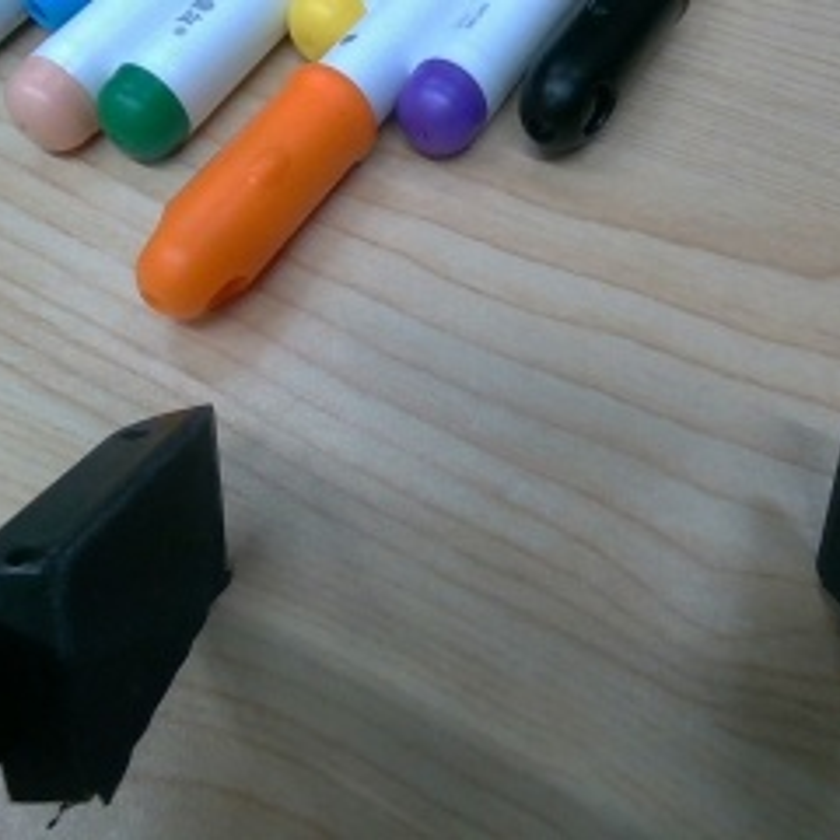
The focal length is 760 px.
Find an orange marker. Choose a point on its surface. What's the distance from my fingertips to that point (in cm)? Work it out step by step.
Where the fingertips would meet: pixel (507, 463), depth: about 11.2 cm
Orange marker: pixel (239, 211), depth: about 11.4 cm
Ahead = object depth - fingertip depth = 11.4 - 11.2 = 0.2 cm
Right of the fingertips: about -4.0 cm
Down from the fingertips: about -3.8 cm
Total distance = sqrt(ahead^2 + right^2 + down^2) = sqrt(0.2^2 + (-4.0)^2 + (-3.8)^2) = 5.5 cm
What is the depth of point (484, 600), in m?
0.101
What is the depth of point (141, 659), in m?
0.070
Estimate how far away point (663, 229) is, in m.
0.129
